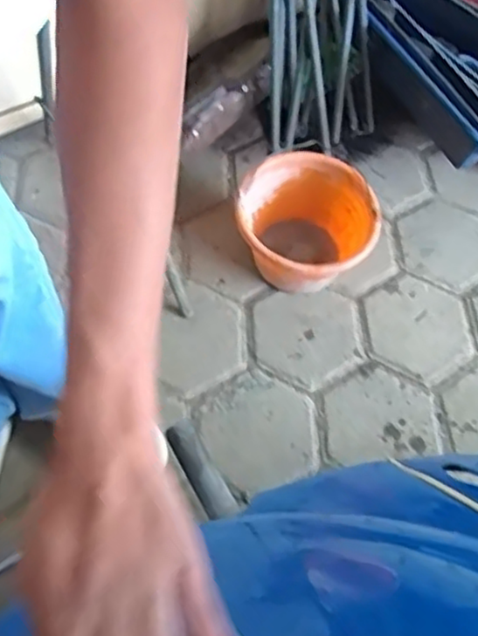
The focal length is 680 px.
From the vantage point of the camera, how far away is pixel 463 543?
539 millimetres

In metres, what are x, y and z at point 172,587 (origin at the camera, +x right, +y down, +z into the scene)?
(-0.032, 0.131, 0.348)

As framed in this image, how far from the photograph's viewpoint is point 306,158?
1.203 m

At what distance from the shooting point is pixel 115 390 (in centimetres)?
37.4

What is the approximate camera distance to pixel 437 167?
1.371 metres

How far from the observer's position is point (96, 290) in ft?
1.193

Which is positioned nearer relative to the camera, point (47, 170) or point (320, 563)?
point (320, 563)

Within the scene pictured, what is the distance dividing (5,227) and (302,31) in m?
0.717

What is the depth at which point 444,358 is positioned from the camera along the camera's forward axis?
116.7 centimetres

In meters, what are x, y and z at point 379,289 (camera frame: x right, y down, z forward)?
(0.256, -0.054, 1.230)

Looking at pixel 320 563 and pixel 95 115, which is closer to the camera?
pixel 95 115

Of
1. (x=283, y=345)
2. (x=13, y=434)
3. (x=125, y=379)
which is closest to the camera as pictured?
(x=125, y=379)

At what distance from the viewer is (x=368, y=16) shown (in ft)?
3.849

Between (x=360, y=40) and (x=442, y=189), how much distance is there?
1.124 ft

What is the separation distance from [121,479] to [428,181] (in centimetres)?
113.9

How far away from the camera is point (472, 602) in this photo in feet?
1.692

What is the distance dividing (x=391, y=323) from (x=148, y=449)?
0.881 metres

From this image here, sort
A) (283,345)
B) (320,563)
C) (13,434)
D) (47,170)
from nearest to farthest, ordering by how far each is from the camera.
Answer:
(320,563)
(13,434)
(283,345)
(47,170)

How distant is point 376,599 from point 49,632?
12.90 inches

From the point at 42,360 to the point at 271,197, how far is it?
0.553 meters

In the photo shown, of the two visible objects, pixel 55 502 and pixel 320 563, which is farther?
pixel 320 563

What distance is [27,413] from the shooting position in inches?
39.53

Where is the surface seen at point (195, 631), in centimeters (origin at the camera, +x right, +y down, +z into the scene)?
(-2.0, 14.6, 33.6)
